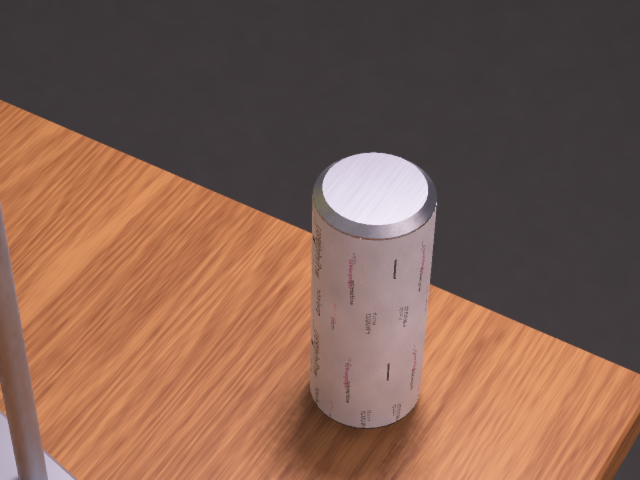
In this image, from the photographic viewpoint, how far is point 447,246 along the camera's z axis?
1848 millimetres

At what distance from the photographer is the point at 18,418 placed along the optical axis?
0.691 m

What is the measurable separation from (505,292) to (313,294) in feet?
3.578

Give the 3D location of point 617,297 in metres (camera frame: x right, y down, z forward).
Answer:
(0.327, 0.063, 1.795)

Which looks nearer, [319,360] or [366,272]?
[366,272]

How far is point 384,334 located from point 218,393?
106 millimetres

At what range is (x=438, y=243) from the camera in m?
1.851

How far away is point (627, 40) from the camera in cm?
212.0

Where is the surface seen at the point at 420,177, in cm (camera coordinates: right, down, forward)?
(4.3, -2.7, 69.7)

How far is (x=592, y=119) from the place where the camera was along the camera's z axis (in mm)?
2008

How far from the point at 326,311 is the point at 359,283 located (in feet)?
0.102

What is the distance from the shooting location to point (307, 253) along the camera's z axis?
33.55 inches

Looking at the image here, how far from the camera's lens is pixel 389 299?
70.4 centimetres

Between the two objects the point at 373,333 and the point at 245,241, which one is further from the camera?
the point at 245,241

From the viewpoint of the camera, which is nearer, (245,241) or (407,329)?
(407,329)

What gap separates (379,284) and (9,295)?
157 millimetres

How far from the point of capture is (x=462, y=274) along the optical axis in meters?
1.817
